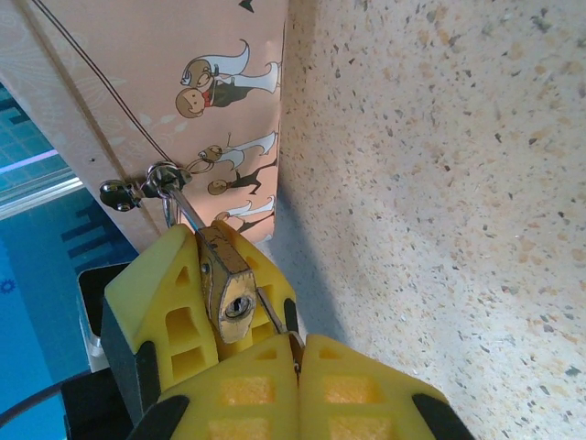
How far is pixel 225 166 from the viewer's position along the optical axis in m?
0.165

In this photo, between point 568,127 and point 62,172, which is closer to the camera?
point 568,127

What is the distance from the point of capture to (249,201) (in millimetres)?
195

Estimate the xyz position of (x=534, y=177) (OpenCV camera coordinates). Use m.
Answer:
(0.062, -0.012, 0.091)

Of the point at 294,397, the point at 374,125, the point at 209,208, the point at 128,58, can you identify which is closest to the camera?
the point at 294,397

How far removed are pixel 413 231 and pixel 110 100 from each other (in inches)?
4.77

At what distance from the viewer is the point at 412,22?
103 millimetres

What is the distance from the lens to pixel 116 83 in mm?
112

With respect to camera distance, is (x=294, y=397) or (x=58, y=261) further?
(x=58, y=261)

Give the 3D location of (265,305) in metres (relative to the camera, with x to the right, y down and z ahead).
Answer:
(-0.010, 0.029, 0.126)

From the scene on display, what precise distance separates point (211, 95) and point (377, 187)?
0.255ft

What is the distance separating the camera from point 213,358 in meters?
0.116

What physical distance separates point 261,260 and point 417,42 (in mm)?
84

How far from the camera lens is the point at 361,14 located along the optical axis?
119 millimetres

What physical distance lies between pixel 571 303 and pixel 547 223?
0.97 inches

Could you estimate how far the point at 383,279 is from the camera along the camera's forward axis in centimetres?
19.1

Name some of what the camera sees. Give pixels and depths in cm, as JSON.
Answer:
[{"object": "small brass-coloured metal padlock", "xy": [229, 293], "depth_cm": 10.4}]

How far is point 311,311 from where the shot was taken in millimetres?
358
